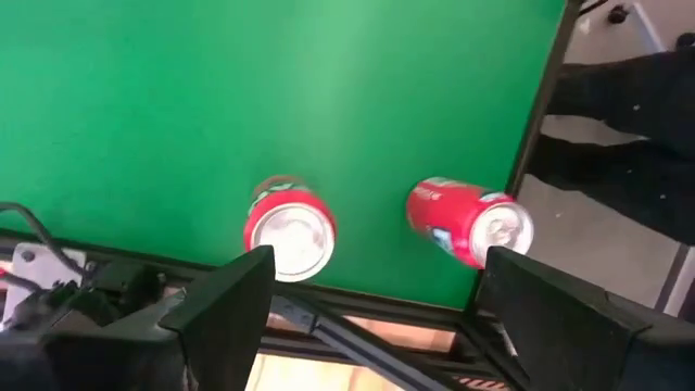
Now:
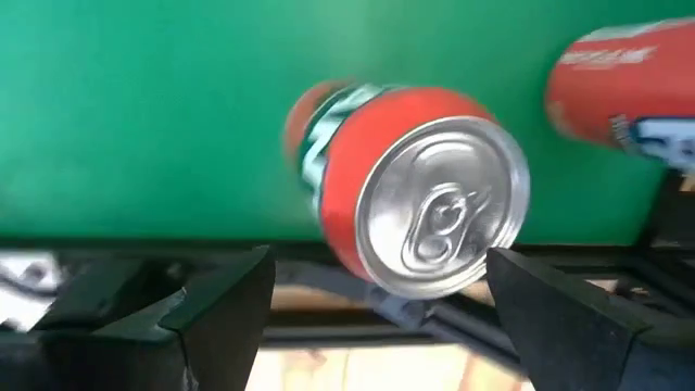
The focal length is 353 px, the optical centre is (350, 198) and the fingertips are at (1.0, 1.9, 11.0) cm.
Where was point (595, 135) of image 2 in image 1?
[423, 233]
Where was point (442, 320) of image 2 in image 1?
[327, 331]
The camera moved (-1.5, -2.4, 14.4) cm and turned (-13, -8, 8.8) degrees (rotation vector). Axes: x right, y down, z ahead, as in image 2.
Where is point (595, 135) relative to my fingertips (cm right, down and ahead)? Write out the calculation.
In image 1: (423, 233)
Lens distortion: small
Corrected for the turn = (423, 233) rotated by (13, 8, -8.8) degrees = (475, 136)
Parallax in x = 475 − 595 = -120 px
Pixels from centre = 475 − 350 = 125 px
Depth = (focal length × move right − pixels from centre × move ahead) / parallax = (353 × (-1.5) − 125 × 14.4) / (-120) = (-529.5 − 1800) / (-120) = -2329.5 / (-120) = 19.4 cm
Right of the camera ≈ 13.7 cm
Down from the camera ≈ -3.5 cm
Offset = (right, down, depth) − fingertips = (13.7, -3.5, 19.4) − (1.0, 1.9, 11.0) = (12.7, -5.4, 8.4) cm
Is that point where the fingertips would close? no
